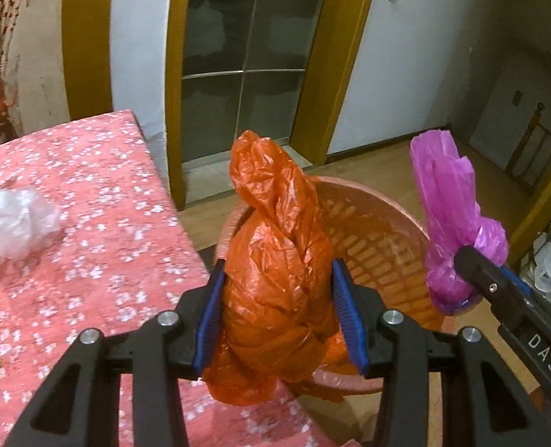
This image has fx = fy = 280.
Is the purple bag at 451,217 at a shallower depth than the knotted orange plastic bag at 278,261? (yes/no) no
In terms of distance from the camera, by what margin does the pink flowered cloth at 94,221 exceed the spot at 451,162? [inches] 4.5 in
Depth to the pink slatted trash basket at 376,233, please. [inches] 15.3 in
